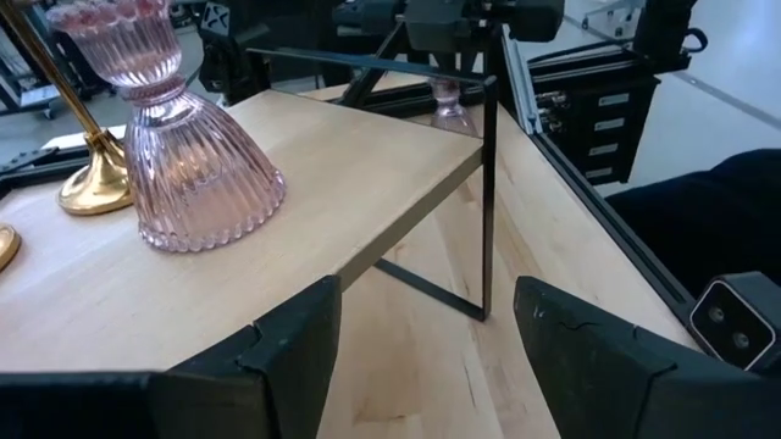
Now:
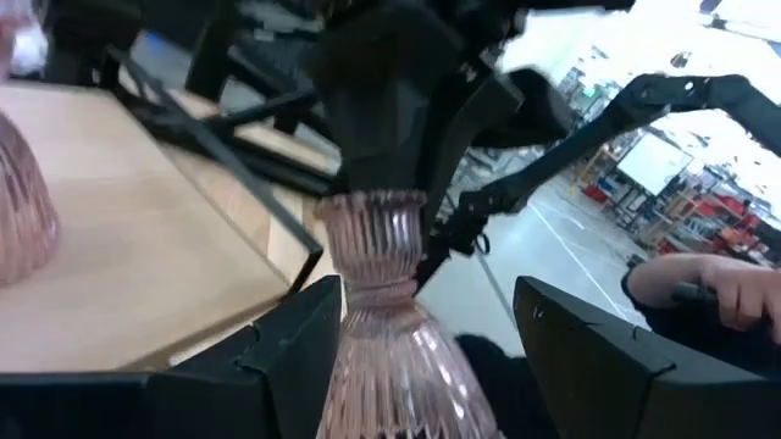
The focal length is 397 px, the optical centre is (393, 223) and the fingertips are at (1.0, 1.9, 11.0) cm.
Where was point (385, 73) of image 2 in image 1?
out of view
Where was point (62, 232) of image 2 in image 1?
[286, 177]
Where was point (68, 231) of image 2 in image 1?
[289, 176]
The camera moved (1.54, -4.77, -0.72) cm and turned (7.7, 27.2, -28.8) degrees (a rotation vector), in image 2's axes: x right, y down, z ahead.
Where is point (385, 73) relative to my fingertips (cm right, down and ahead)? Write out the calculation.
Same point in image 1: out of view, so can't triangulate
Depth by eye ~ 13.5 cm
Right of the camera = (x - centre x) * depth / focal length = (385 - 393) * 13.5 / 397 = -0.3 cm
Down from the camera = (y - centre y) * depth / focal length = (73 - 223) * 13.5 / 397 = -5.1 cm
From the fingertips = (right, down, depth) - fingertips = (-0.3, -5.1, 13.5) - (1.0, 1.9, 11.0) = (-1.3, -7.0, 2.5) cm
Is that point where the fingertips would close? no
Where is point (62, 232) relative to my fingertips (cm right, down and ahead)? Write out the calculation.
Same point in image 1: (286, 177)
Lens distortion: small
With the camera's turn undone = (286, 177) rotated by (-7.7, -27.2, 28.8) degrees = (83, 112)
Shift in y = 112 - 232 = -120 px
Pixels from centre = 112 - 223 = -111 px
Depth = (focal length * move down - pixels from centre * move ahead) / shift = (397 * (-4.77) - (-111) * (-0.72)) / (-120) = (-1893.69 - 79.92) / (-120) = -1973.61 / (-120) = 16.4 cm
Right of the camera ~ -13.9 cm
Down from the camera ~ 0.4 cm
From the fingertips = (right, down, depth) - fingertips = (-13.9, 0.4, 16.4) - (1.0, 1.9, 11.0) = (-14.9, -1.5, 5.4) cm
Is that point where the fingertips would close? no
